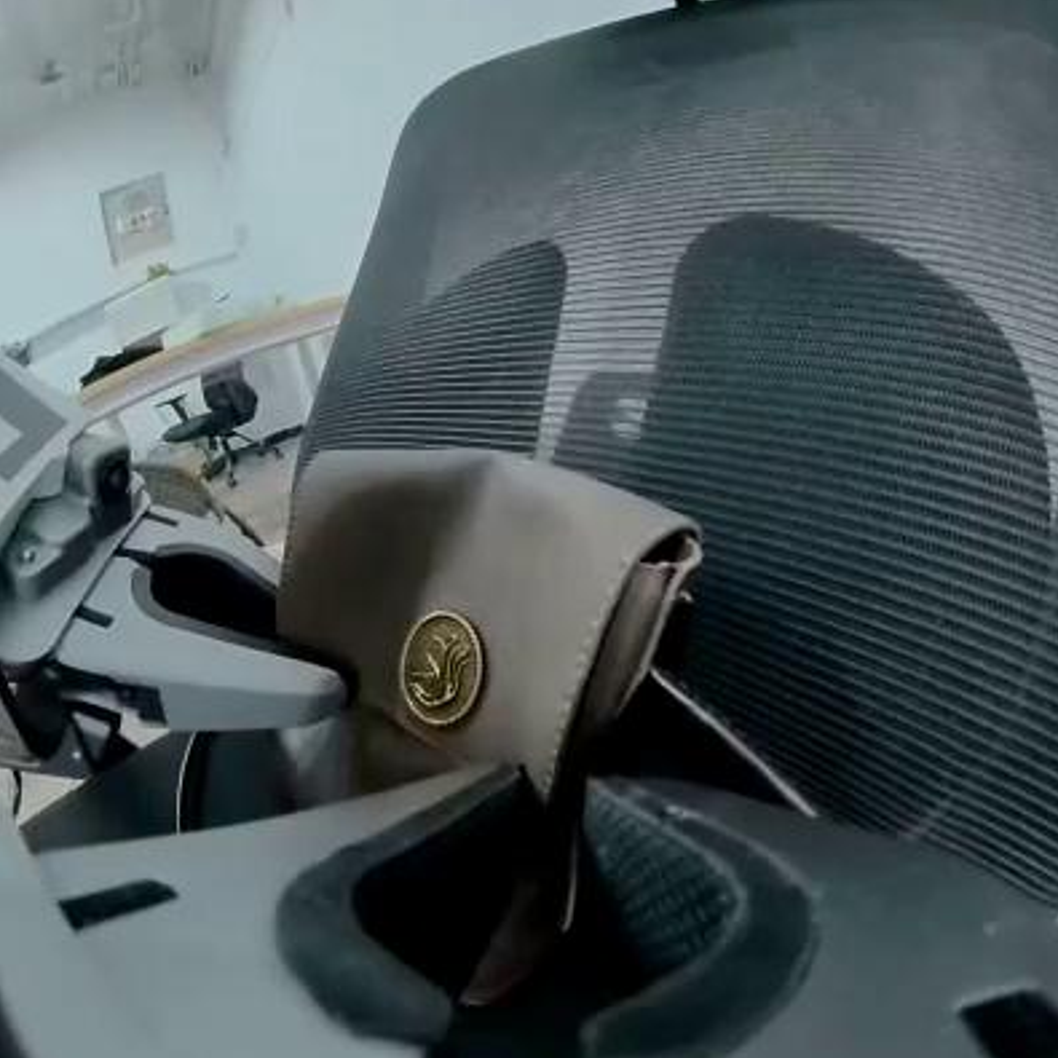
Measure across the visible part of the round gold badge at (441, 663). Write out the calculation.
Physical span ≈ 3.8 cm
Edge pixels: (441, 612), (441, 729)
Span in the image = 729 - 612 = 117 px
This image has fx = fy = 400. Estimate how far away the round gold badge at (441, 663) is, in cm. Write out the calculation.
Depth = focal length · physical span / span in the image = 400 · 3.8 / 117 = 13.0 cm
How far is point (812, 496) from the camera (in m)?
0.105
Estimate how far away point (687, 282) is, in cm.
12.5
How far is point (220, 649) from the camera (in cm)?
10.9
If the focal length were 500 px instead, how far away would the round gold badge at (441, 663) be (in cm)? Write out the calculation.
Depth = focal length · physical span / span in the image = 500 · 3.8 / 117 = 16.2 cm
